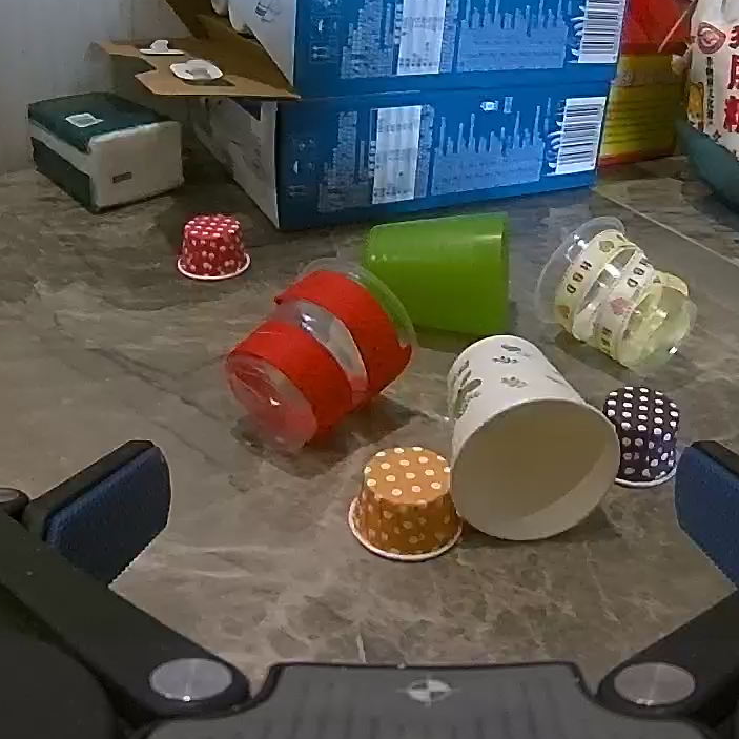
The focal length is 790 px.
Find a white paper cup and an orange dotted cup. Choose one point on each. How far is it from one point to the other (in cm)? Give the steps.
White paper cup: at (534, 454), depth ≈ 30.5 cm
Orange dotted cup: at (406, 516), depth ≈ 30.3 cm
Offset across the image ≈ 5.7 cm
Depth offset = 30.5 - 30.3 = 0.2 cm
Total distance = √(offset across the image² + depth offset²) = √(5.7² + 0.2²) = 5.7 cm
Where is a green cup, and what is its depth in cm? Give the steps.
Pixel: (447, 269)
Edges: (434, 218), (437, 329)
Size in the image = √((437 - 434)² + (329 - 218)²) = 111 px
Physical size ≈ 6.3 cm
Distance = focal length × physical size / size in the image = 790 × 6.3 / 111 = 44.8 cm
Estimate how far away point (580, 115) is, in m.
0.668
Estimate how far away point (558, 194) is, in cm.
68.4
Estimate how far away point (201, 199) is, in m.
0.622
